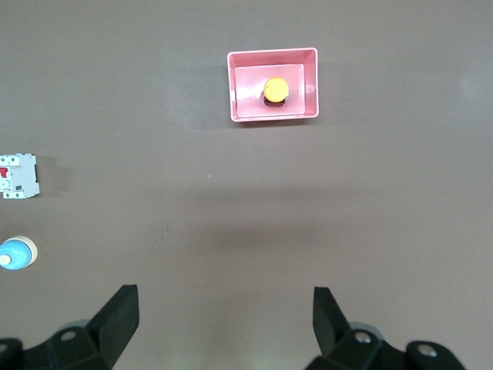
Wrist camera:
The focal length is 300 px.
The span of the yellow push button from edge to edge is 37 mm.
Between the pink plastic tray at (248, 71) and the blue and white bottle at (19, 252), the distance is 550 mm.
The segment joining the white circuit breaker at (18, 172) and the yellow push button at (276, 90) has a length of 469 mm.
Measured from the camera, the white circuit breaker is 519 mm away.
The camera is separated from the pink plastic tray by 539 mm.
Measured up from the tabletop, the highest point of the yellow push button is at 83 mm.
